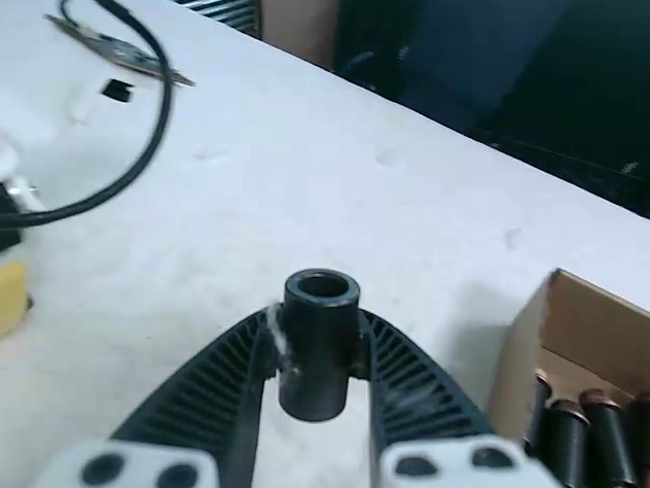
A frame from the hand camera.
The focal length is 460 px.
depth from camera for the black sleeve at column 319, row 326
Relative to the camera, the black sleeve at column 319, row 326 sits at a depth of 11.7 cm.
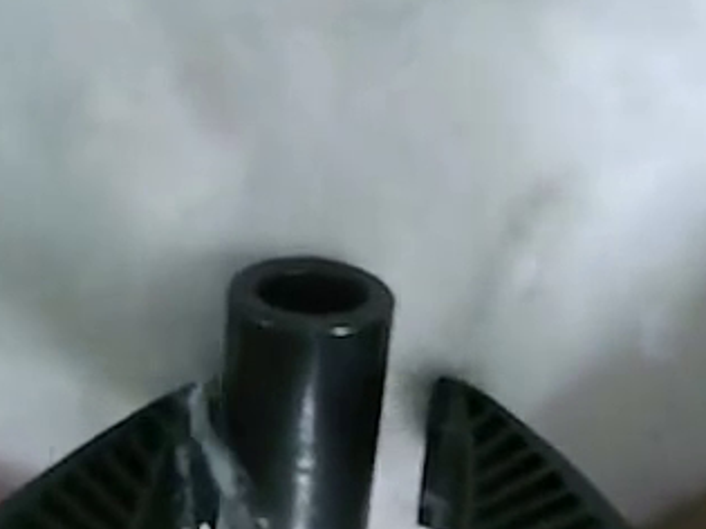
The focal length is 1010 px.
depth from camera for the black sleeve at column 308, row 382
Relative to the camera, the black sleeve at column 308, row 382 sits at a depth of 12.1 cm.
